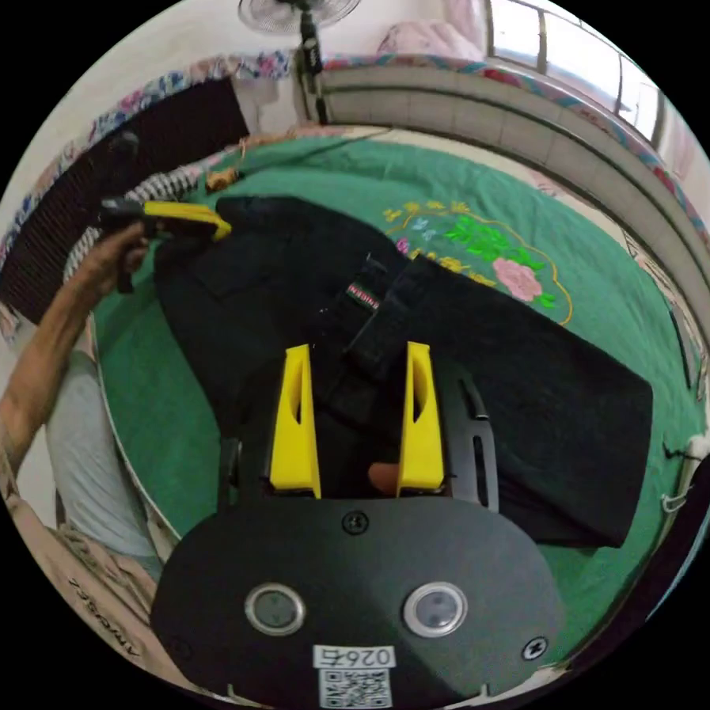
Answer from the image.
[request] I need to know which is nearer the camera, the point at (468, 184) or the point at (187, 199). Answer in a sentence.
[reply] The point at (468, 184) sits closer.
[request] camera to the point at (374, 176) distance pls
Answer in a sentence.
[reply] It's about 33.2 centimetres away.
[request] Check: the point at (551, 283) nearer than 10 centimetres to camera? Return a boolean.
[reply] false
